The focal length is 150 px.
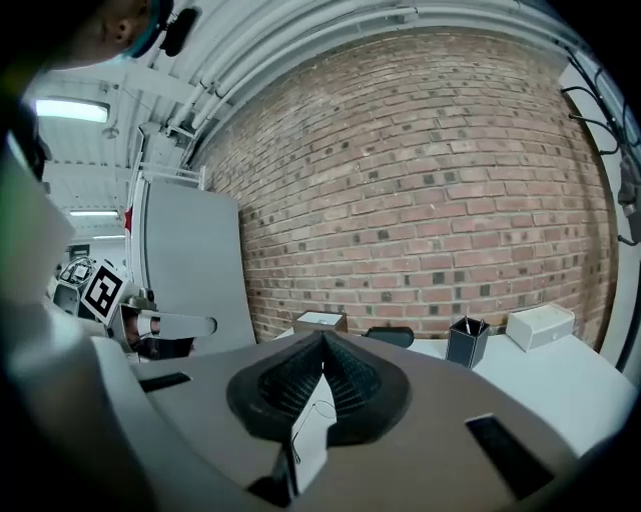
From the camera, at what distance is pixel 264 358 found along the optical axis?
6.4 cm

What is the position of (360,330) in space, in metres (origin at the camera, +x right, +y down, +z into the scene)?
(0.158, 0.320, 0.602)

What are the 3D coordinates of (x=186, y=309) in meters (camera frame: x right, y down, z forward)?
(-0.612, 0.240, 0.521)

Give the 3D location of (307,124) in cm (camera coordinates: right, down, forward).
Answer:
(-8.0, -70.0, 64.9)

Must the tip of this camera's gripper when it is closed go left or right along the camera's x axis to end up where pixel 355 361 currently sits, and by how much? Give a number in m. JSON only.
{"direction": "right", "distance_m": 0.024}

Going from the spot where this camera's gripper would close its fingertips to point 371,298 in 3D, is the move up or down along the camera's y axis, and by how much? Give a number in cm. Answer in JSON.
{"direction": "down", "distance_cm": 11.6}

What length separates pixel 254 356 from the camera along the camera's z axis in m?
0.065

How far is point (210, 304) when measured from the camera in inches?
24.77

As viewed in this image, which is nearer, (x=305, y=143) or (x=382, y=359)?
(x=382, y=359)

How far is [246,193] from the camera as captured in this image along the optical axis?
34.84 inches

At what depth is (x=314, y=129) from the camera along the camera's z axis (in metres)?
0.633

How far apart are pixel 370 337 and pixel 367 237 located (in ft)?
1.216

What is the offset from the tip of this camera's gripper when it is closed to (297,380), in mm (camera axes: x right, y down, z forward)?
(-8, 21, -32)

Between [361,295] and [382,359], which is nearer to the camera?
[382,359]

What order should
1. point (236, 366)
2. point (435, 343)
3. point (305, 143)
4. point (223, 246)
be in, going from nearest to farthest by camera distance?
point (236, 366)
point (435, 343)
point (305, 143)
point (223, 246)

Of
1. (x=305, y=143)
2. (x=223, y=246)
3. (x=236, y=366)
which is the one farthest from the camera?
(x=223, y=246)

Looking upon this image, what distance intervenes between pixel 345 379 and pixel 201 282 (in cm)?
79.4

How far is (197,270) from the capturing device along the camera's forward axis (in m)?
0.592

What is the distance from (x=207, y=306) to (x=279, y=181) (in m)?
0.742

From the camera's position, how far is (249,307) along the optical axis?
94.3 centimetres

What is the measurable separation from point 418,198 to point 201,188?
5.042ft

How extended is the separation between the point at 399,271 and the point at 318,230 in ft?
1.219

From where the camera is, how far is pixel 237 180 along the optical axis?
0.929 metres

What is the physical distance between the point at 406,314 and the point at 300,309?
1.595ft

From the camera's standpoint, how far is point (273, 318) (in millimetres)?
839

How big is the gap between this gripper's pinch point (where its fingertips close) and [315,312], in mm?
620

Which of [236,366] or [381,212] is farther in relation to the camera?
[381,212]
